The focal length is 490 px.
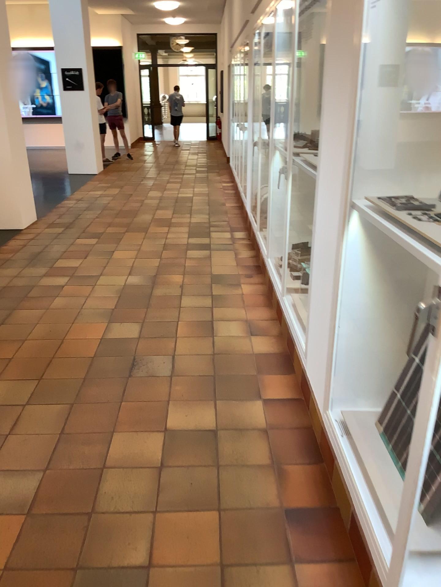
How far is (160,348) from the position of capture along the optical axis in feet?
10.5

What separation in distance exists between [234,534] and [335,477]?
18.9 inches

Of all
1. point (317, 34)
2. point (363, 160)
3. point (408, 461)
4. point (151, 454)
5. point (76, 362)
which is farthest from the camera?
point (317, 34)

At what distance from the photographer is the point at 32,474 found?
2.13 m

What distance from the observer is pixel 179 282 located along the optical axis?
167 inches

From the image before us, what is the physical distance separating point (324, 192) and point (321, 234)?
0.17m

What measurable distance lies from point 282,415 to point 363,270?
0.91m

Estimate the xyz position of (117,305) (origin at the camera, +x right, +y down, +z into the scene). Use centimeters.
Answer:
(-80, 14, 384)

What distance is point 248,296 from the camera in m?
4.00

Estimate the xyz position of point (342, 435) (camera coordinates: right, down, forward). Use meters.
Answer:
(0.52, 0.63, 2.06)

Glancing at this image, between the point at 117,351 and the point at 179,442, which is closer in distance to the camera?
the point at 179,442

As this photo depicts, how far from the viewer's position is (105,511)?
1943 mm

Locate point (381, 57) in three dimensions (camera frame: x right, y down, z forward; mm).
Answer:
(578, -822, 1751)

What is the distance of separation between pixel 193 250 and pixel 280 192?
3.74 feet

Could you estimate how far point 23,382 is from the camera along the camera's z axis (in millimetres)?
2811

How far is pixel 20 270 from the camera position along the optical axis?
177 inches

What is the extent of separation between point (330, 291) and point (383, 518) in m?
0.87

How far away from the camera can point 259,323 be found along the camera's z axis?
355 centimetres

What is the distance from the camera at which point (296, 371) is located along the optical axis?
2.93m

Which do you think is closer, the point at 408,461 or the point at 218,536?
the point at 408,461

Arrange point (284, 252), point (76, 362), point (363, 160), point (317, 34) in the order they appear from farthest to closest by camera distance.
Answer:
point (284, 252) → point (317, 34) → point (76, 362) → point (363, 160)

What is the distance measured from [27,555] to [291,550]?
3.10 ft

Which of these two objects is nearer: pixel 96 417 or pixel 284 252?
pixel 96 417
